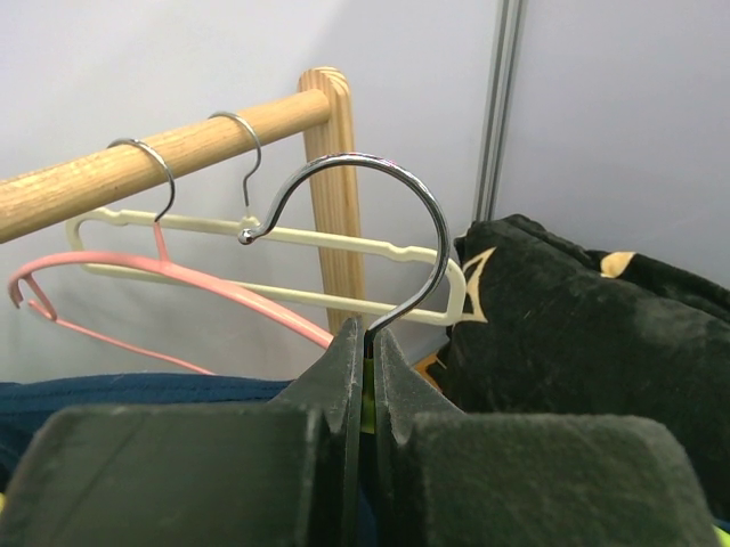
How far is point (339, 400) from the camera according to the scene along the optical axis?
8.2cm

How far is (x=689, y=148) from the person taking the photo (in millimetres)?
552

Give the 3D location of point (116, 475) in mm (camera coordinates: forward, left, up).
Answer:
(31, 18, -14)

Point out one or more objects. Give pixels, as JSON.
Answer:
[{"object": "metal hook", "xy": [438, 221]}]

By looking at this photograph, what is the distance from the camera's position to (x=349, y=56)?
1.772 feet

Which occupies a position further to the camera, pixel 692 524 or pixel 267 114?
pixel 267 114

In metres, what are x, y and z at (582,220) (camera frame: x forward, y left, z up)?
(0.699, -0.332, 0.090)

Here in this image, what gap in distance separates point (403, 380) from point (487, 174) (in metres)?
0.74

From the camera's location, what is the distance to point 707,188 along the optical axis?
0.55 m

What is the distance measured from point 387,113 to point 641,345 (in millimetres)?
430

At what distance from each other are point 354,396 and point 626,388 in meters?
0.50

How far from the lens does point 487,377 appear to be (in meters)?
0.60

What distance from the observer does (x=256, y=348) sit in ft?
2.13

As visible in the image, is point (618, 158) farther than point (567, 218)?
No

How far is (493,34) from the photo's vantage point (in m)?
0.67

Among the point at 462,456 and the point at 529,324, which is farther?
the point at 529,324

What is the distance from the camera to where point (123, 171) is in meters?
0.25

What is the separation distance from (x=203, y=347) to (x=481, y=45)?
0.59 metres
